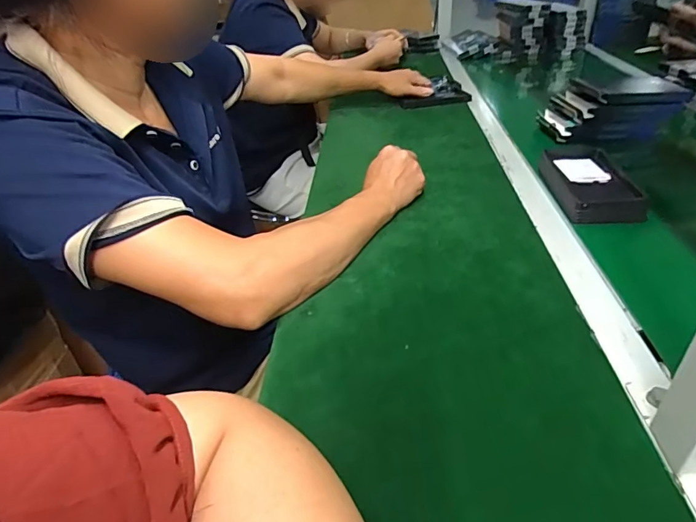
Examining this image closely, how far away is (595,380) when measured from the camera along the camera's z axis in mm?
369

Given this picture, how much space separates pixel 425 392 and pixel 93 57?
0.46 metres

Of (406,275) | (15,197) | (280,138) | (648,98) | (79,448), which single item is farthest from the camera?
(280,138)

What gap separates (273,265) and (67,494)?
25.8 centimetres

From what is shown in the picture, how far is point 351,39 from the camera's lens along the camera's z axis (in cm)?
145.1

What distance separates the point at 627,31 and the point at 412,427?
5.506 ft

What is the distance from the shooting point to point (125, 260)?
40.6 centimetres

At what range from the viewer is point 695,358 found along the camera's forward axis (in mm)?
278

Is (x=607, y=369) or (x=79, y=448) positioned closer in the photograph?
(x=79, y=448)

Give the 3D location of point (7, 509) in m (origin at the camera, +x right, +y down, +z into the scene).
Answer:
(-0.128, 0.094, 0.185)

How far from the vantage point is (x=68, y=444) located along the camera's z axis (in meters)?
0.22

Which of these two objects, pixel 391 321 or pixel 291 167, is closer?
pixel 391 321

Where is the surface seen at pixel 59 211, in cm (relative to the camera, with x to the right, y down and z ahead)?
(-24.5, -4.2, 40.5)

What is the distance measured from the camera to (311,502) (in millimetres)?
237

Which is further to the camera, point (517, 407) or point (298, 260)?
point (298, 260)

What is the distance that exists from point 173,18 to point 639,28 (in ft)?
5.21

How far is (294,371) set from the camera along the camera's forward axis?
1.295 ft

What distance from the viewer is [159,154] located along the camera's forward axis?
54.2 centimetres

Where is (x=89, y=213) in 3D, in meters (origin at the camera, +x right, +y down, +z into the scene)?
(-0.220, -0.041, 0.404)

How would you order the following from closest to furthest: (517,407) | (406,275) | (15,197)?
(517,407)
(15,197)
(406,275)

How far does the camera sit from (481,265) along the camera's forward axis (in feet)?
1.68

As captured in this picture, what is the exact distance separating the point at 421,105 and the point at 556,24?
0.69 meters

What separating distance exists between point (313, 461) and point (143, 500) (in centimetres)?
8.5
